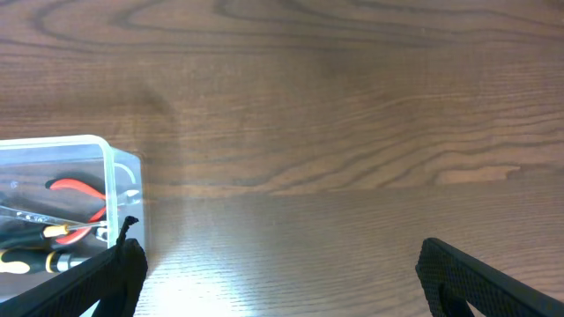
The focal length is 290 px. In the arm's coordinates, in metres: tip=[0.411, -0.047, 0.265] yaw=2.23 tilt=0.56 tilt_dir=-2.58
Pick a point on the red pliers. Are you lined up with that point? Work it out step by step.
Red pliers: pixel (128, 198)
Going straight down, the gripper lands at: (267, 212)
Gap right in the image ~ -0.177 m
Gap up in the image ~ 0.017 m
Image right, in the arm's axes = (cos(yaw), sin(yaw)) = (cos(2.23), sin(2.23)) = (-0.612, 0.790)
Image up, in the arm's axes = (-sin(yaw), cos(yaw)) = (-0.790, -0.612)
Move = gap right * image right + gap up * image up = -0.177 * (-0.612, 0.790) + 0.017 * (-0.790, -0.612) = (0.095, -0.150) m
New position = tip + move = (0.411, -0.047) + (0.095, -0.150) = (0.506, -0.197) m
Length of the move = sqrt(0.095**2 + (-0.150)**2) = 0.178 m
Lined up (within 0.02 m)? 0.178 >= 0.02, so no
